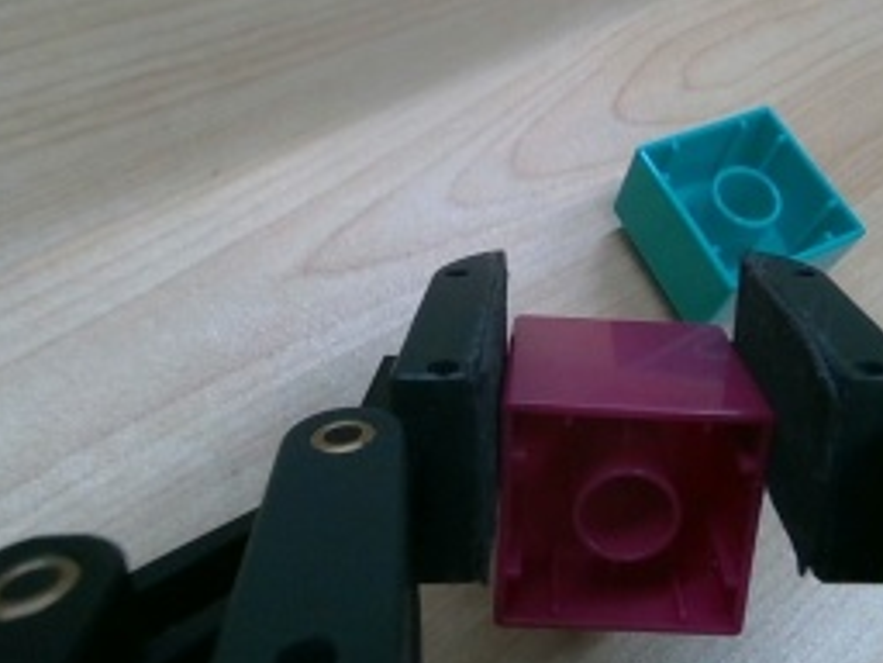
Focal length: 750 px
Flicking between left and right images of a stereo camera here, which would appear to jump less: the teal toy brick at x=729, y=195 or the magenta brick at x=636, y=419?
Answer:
the teal toy brick
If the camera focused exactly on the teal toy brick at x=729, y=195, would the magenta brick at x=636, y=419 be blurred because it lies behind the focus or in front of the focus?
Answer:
in front of the focus
